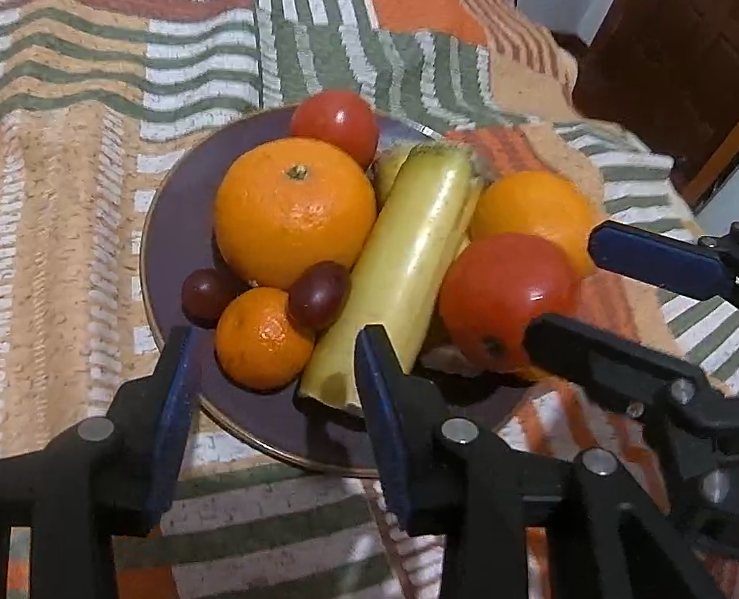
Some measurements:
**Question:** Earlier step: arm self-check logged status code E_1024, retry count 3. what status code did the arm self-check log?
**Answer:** E_1024

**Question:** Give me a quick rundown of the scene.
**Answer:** A dark plate of fruit and vegetables sits on a patterned cloth with striped and wavy sections. It holds orange citrus, red tomatoes, two dark grape-like fruits and a long yellow-green piece with a cut end. Black gripper jaws with blue pads reach in from the bottom and right.

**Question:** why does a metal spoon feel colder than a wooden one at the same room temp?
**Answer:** Metal conducts heat away from your hand faster than wood does.

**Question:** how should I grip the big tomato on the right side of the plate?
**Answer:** Gently, low force, around its sides.

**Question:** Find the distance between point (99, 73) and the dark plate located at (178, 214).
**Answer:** The distance of point (99, 73) from the dark plate located at (178, 214) is about 115 mm.

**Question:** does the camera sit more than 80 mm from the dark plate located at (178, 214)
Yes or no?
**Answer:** yes

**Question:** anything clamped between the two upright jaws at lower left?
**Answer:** No, they look open and empty.

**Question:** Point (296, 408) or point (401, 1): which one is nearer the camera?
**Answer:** The nearer to the camera, of point (296, 408) and point (401, 1), is point (296, 408).

